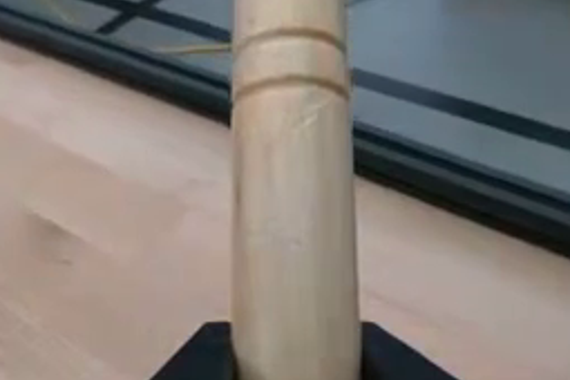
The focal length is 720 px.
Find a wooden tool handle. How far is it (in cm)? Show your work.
Pixel: (291, 157)
Opposite edges: (232, 274), (357, 271)
Apparent span = sqrt((357 - 232)**2 + (274 - 271)**2) = 125 px
Actual span ~ 1.6 cm
Depth = focal length * actual span / apparent span = 720 * 1.6 / 125 = 9.2 cm
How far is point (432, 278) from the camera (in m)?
0.326
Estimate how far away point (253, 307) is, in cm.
9.2
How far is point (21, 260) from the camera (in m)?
0.372
